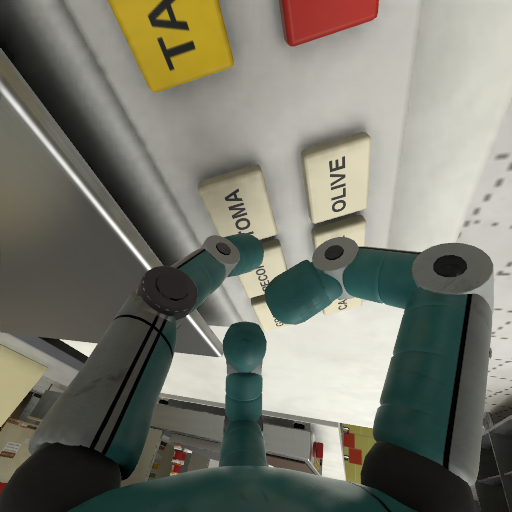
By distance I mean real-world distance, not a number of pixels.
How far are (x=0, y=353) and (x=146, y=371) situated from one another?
1056 millimetres

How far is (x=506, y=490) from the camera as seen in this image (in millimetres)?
2469

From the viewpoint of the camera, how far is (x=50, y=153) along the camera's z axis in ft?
0.309

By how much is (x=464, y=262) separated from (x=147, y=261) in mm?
122

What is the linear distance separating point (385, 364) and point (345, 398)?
200 mm

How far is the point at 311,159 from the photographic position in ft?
0.404

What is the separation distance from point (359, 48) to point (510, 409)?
3.812 m

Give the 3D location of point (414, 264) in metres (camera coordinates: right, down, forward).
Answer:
(0.037, 0.002, 0.067)

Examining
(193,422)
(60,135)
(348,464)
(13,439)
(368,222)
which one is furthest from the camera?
(13,439)

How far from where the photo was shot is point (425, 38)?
13.1cm

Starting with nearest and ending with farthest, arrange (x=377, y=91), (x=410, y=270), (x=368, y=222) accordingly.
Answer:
(x=410, y=270)
(x=377, y=91)
(x=368, y=222)

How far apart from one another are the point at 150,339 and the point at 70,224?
3.50 inches

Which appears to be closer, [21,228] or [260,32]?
[260,32]

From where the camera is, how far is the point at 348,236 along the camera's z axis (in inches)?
6.30

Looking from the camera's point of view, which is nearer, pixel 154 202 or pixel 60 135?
pixel 60 135

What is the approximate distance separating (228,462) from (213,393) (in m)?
0.730

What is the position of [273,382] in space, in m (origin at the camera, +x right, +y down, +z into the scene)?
(0.035, 0.253, 0.575)

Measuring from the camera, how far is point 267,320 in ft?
0.688

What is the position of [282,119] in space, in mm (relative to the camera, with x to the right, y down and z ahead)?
(11, -56, 118)

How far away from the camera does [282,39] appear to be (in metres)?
0.098

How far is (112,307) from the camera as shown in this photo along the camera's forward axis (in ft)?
0.597

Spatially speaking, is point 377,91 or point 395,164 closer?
point 377,91

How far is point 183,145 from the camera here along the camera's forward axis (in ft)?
0.390
